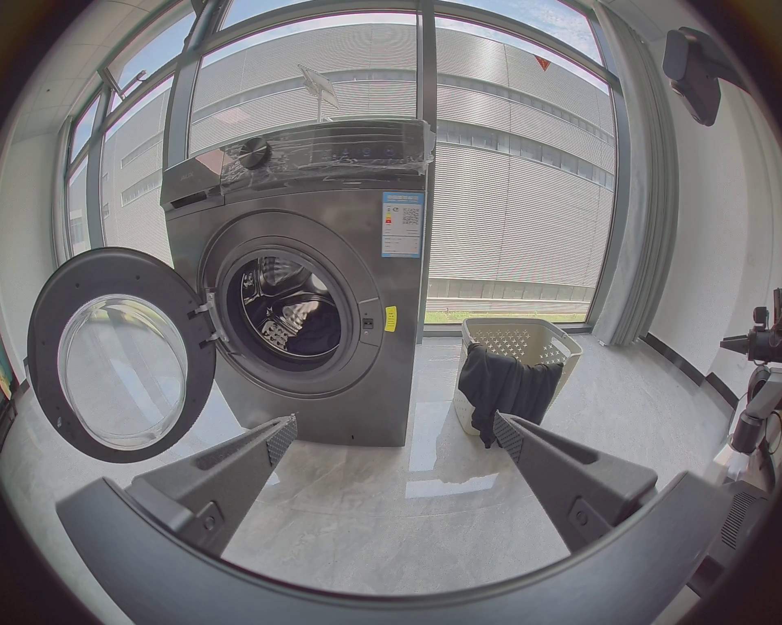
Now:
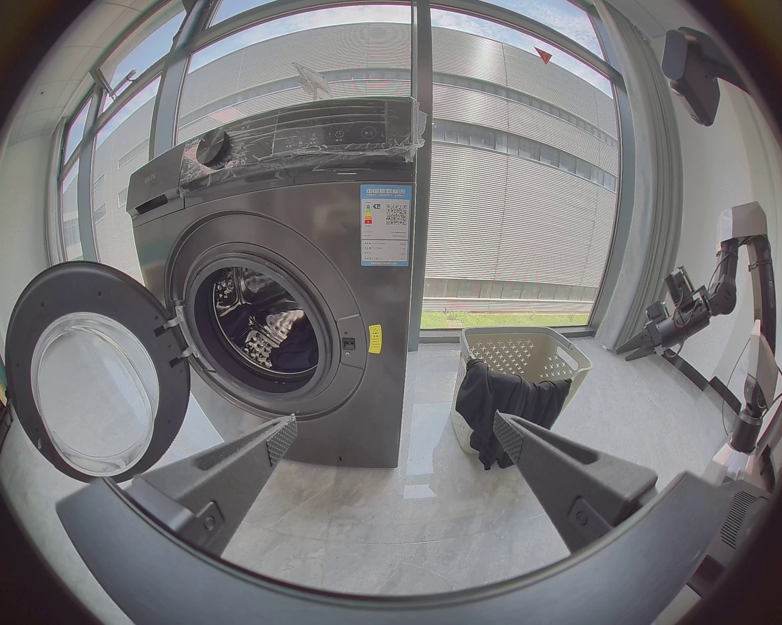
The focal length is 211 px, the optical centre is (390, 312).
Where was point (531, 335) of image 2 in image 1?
[528, 326]
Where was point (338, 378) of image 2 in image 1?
[356, 356]
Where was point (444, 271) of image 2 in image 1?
[448, 270]
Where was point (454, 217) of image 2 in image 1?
[456, 218]
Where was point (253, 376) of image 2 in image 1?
[275, 359]
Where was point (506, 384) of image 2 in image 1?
[502, 364]
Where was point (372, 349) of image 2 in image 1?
[387, 328]
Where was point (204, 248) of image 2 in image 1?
[241, 240]
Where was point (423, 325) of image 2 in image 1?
[426, 321]
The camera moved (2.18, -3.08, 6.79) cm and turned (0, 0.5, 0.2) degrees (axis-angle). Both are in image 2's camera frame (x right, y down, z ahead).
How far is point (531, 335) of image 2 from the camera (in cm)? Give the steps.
In image 1: (528, 326)
Lens distortion: too large to triangulate
Depth ≈ 65.8 cm
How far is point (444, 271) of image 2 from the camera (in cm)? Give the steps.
In image 1: (448, 270)
Lens distortion: small
Without the rotation = (448, 270) rotated by (0, -0.5, -0.2) degrees = (446, 270)
Shift in x = 446 − 444 = 2 px, too small to triangulate
Depth ≈ 111.4 cm
